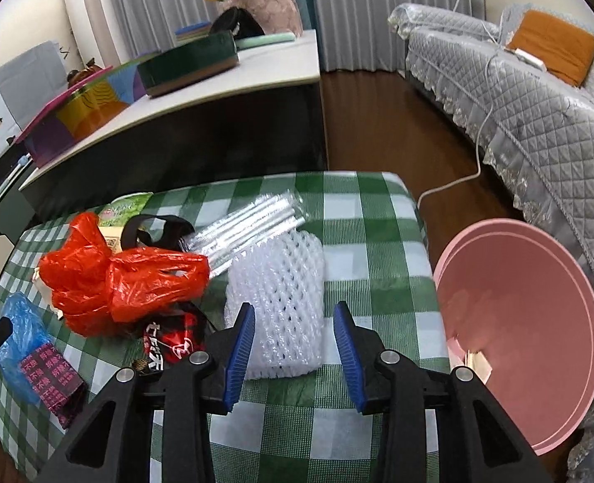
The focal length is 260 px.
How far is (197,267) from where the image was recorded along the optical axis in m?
0.14

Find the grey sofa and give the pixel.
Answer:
(542,113)

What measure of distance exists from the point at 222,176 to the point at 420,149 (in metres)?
0.82

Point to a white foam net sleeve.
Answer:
[277, 292]

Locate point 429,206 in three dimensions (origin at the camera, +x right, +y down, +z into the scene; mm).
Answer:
(368, -98, 634)

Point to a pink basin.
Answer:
[542,308]

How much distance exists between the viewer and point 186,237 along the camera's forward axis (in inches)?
7.77

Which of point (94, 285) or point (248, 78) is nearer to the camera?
point (94, 285)

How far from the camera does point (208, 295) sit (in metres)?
0.18

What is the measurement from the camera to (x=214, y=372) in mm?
70

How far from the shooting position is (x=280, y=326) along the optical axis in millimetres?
141

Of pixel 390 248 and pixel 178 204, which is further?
pixel 178 204

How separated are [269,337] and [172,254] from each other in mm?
77

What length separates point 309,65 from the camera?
0.22 meters

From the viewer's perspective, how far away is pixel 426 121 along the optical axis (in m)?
0.97

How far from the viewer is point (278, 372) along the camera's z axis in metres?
0.13

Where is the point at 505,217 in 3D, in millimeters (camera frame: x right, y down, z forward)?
(613, -75, 563)

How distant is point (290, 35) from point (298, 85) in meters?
0.48

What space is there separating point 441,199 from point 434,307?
61.9 centimetres

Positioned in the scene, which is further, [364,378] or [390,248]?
[390,248]
